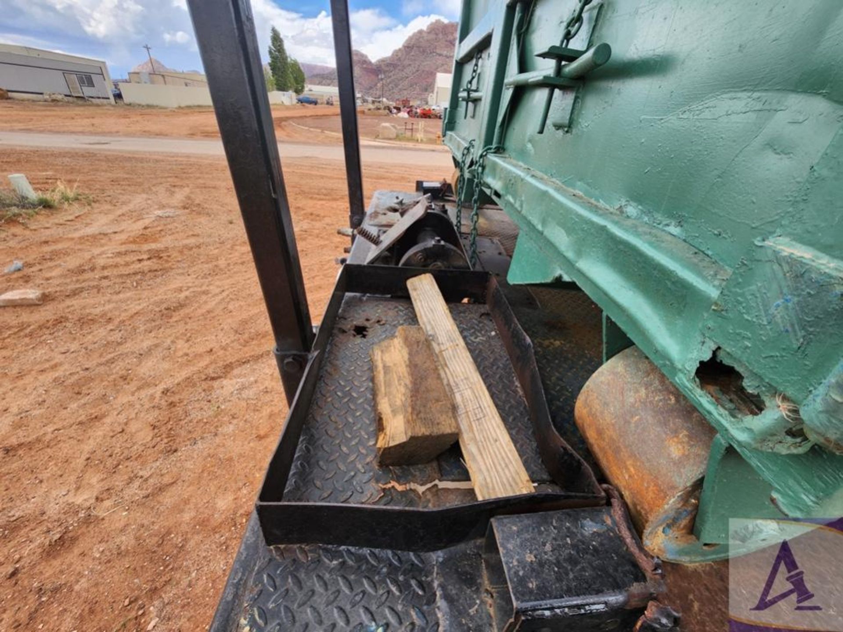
The camera depth at the wooden plank at <470, 400> is 86.1 centimetres.
A string stretched from the green painted chain at <476, 198> to the wooden plank at <470, 400> would measure 72.6 centimetres.
